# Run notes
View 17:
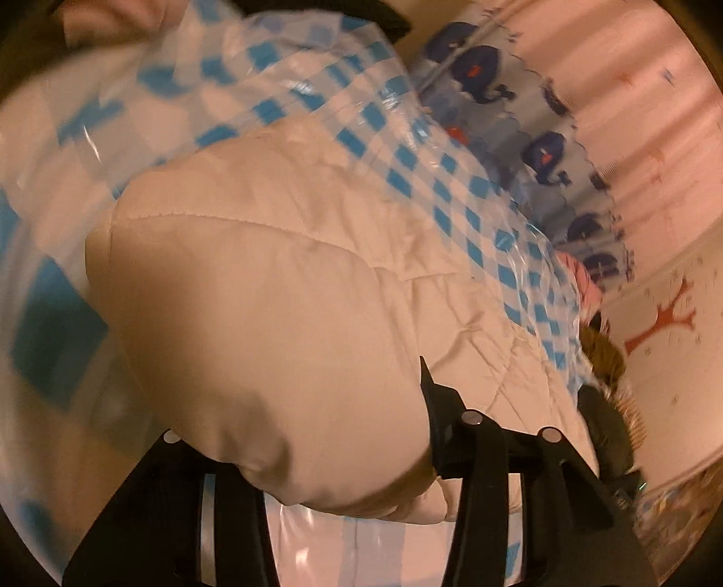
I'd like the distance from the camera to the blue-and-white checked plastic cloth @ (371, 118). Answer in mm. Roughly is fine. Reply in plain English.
The camera is 443 mm from the blue-and-white checked plastic cloth @ (371, 118).

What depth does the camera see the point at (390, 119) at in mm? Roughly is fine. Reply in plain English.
That's 490 mm.

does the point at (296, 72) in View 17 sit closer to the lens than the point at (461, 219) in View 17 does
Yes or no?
yes

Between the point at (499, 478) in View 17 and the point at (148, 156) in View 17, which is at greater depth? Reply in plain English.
the point at (148, 156) in View 17

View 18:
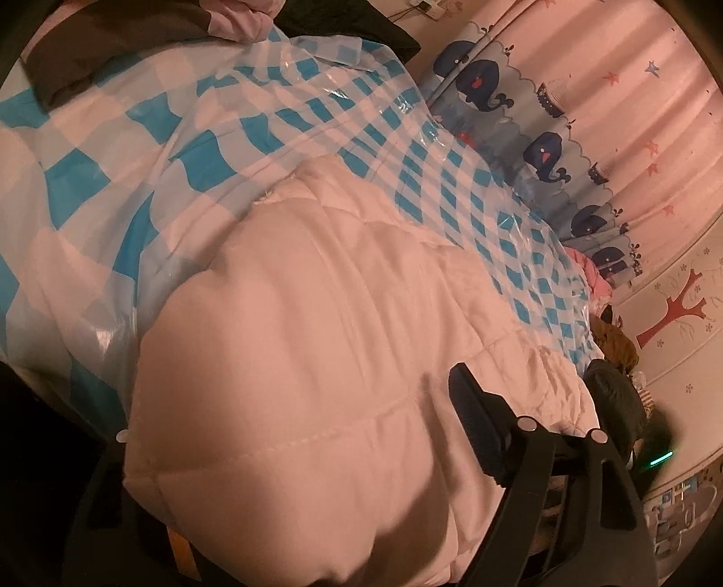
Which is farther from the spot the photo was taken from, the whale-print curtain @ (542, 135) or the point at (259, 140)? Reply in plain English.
The whale-print curtain @ (542, 135) sits farther back.

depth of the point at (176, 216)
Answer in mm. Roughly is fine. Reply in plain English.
The point at (176, 216) sits about 152 mm away.

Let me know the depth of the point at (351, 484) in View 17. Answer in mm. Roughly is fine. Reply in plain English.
That's 67 mm.

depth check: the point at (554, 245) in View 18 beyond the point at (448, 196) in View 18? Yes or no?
yes

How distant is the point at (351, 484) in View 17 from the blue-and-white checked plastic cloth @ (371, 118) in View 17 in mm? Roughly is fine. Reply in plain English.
Roughly 539 mm in a straight line.

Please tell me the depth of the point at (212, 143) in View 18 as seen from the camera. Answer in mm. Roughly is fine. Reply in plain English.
It's 198 mm away.

